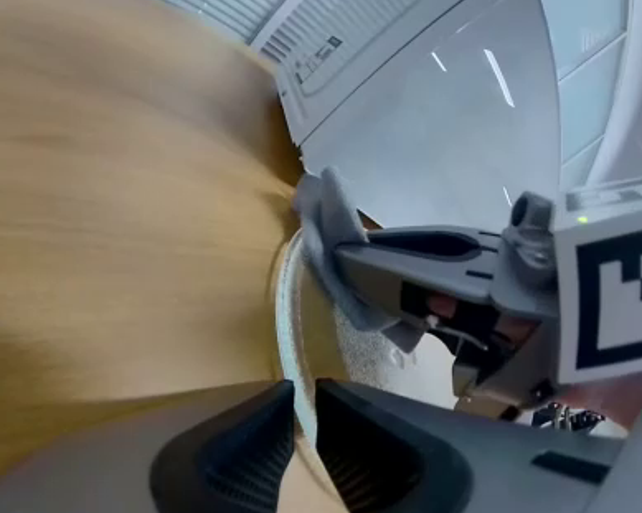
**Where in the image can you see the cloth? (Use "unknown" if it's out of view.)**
(327,216)

